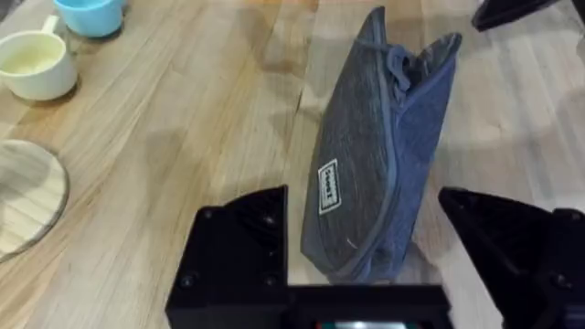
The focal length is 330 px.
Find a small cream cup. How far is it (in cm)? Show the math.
Pixel: (31, 47)
Opposite edges: (23, 31), (47, 99)
Apparent size = sqrt((47 - 23)**2 + (99 - 31)**2) = 72 px
Physical size ~ 6.1 cm
Distance from the camera = focal length * physical size / apparent size = 330 * 6.1 / 72 = 28.0 cm
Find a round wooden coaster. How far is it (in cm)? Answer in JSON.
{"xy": [33, 174], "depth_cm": 24.9}
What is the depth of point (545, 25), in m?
0.462
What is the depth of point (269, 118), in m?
0.316
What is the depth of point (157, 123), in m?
0.297
